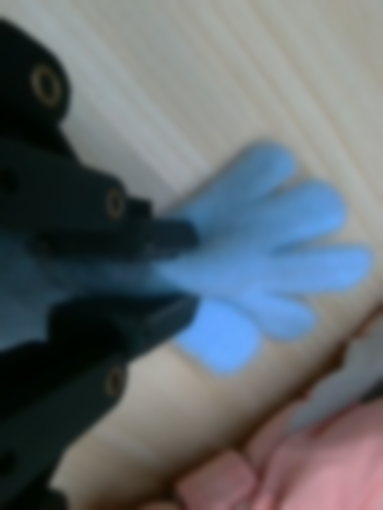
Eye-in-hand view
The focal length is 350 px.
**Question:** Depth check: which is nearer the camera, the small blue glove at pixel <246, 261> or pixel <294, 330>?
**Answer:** It looks like the small blue glove at pixel <246, 261> is nearer.

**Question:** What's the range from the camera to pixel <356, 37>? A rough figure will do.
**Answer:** The camera is 141 mm from pixel <356, 37>.

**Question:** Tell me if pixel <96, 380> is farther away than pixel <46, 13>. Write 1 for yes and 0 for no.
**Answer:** 0

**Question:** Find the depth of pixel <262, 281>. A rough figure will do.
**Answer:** Around 109 mm.

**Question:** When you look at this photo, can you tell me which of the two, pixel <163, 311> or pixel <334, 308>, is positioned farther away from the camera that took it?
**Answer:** Pixel <334, 308> is further.

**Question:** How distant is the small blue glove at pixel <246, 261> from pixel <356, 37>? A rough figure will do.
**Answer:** Straight line: 115 mm.

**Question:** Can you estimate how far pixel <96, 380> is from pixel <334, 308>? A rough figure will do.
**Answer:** Just about 114 mm.

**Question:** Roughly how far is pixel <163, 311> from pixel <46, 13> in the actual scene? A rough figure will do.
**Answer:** Somewhere around 93 mm.

